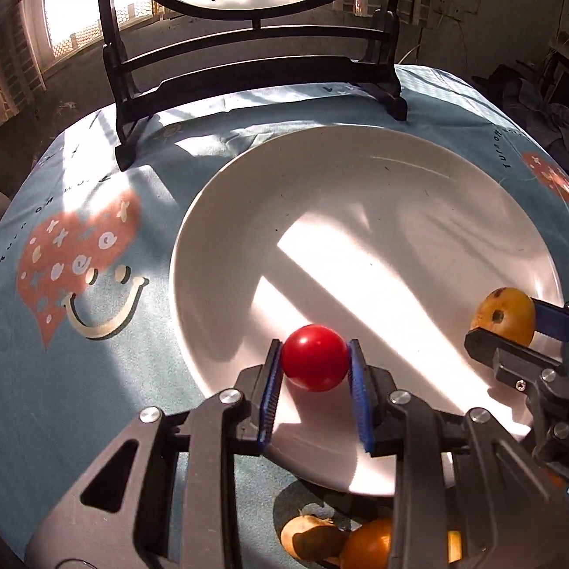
Give your best guess for how wide the small red round fruit @ column 314, row 363 is. Use inches. Just the number.
Answer: 1.2
need distance the orange fruit @ column 507, row 313 to the large white plate @ column 358, row 175
Use inches. Just the number.
Answer: 6.0
Could you figure out which of the small red round fruit @ column 314, row 363 and the dark wooden stand @ column 253, row 75 is farther away?
Answer: dark wooden stand
